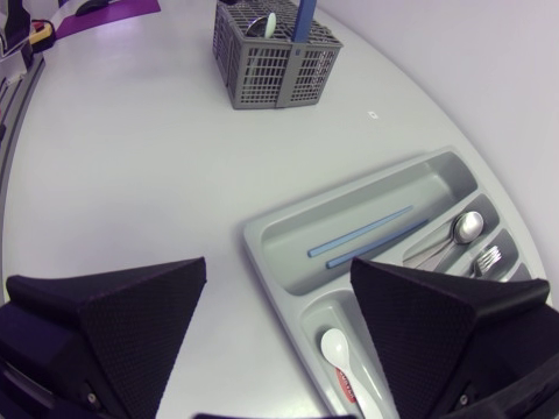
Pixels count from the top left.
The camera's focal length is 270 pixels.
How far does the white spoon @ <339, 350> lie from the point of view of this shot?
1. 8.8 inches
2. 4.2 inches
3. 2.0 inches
1
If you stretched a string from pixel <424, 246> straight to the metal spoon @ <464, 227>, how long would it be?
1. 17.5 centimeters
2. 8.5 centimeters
2
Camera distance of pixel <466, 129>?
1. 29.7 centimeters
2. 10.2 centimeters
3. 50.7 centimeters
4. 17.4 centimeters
3
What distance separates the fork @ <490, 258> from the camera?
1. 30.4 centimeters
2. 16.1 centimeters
1
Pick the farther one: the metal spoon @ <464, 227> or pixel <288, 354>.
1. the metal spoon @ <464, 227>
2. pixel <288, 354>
1
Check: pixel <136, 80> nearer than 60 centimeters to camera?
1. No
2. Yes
2
